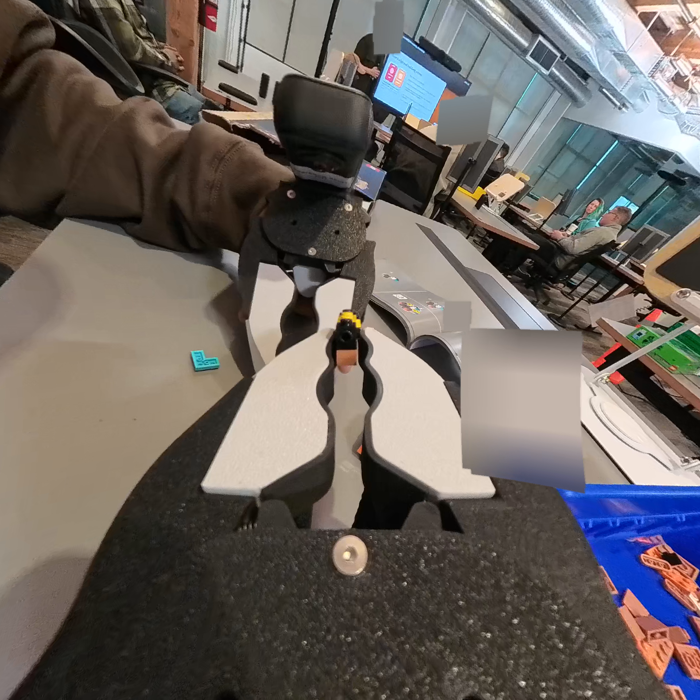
Q1. Guess how far the yellow-black lego assembly located at x=345, y=341 is from the lens. (Unit: inches) Answer in JSON.
A1. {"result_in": 4.5}

Q2. How far off is the spot at pixel x=0, y=6 from whoever took this picture, in inches? Answer in JSON.
A2. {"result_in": 7.8}

Q3. Find the depth of the spot at pixel x=101, y=636. (Unit: inches) Answer in JSON.
A3. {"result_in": 1.6}

Q4. Estimate the true distance between the spot at pixel x=591, y=224 and the yellow-black lego assembly located at x=345, y=341. (Unit: inches) Answer in JSON.
A4. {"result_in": 183.8}

Q5. the spot at pixel x=328, y=397 further than 5 inches from cam
Answer in JSON.
A5. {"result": false}

